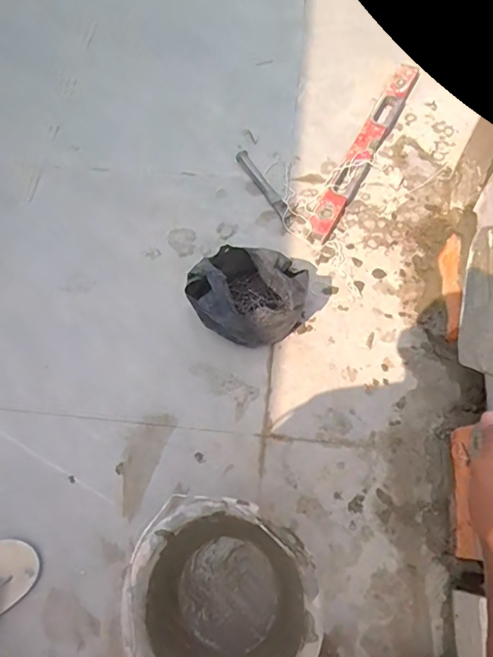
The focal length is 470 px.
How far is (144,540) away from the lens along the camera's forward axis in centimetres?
63.2

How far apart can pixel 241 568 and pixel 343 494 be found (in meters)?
0.205

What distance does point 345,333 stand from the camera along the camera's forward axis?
36.16 inches

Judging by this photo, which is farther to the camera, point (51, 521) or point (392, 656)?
point (51, 521)

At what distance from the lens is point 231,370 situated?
883 mm

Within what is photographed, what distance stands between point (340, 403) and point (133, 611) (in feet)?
1.534

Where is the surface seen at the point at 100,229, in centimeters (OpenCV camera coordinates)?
(-39.2, -26.7, 125.5)

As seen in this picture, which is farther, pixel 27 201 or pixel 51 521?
pixel 27 201

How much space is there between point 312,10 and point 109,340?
1.054 metres

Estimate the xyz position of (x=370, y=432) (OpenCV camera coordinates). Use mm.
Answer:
(221, 185, 832)

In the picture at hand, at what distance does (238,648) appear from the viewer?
673 millimetres

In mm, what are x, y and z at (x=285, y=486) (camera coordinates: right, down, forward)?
(67, 272, 803)

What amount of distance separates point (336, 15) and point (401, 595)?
52.76 inches

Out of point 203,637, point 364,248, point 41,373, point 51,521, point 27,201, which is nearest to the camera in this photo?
point 203,637

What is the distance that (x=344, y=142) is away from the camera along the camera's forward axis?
43.88 inches

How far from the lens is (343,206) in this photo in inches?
39.84

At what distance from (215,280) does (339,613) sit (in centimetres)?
55.6

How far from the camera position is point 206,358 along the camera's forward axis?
2.916 feet

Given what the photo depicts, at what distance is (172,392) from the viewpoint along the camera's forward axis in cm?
86.8

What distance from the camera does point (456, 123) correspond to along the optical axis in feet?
3.710

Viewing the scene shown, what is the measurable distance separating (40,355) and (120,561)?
1.344ft

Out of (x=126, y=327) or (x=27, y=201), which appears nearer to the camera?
(x=126, y=327)

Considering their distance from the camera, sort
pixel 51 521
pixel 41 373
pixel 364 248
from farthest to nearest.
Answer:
1. pixel 364 248
2. pixel 41 373
3. pixel 51 521
